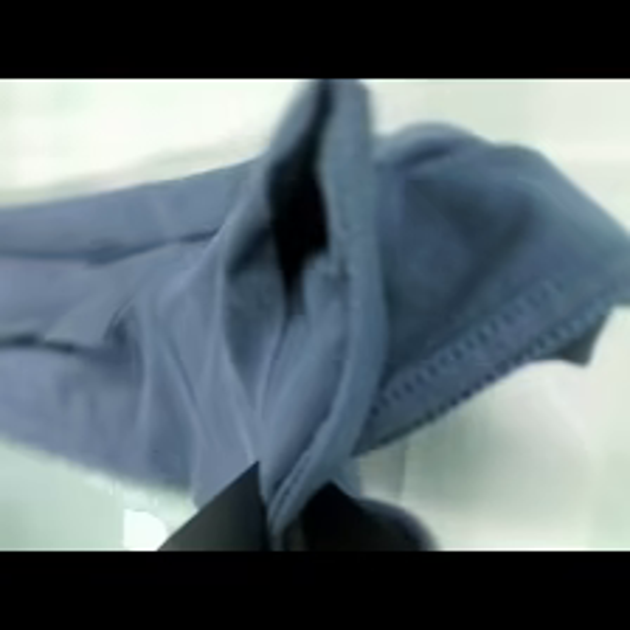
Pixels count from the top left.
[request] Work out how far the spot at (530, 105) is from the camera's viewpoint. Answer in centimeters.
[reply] That's 20.4 centimeters.
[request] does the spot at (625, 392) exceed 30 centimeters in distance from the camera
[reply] no
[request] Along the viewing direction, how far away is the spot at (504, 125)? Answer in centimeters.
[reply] It's 21.0 centimeters away.
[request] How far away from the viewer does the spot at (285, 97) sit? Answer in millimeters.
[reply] 264 millimeters or so.
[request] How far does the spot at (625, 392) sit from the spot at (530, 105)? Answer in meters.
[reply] approx 0.096 meters
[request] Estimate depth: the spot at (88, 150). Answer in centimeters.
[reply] The depth is 33.9 centimeters.
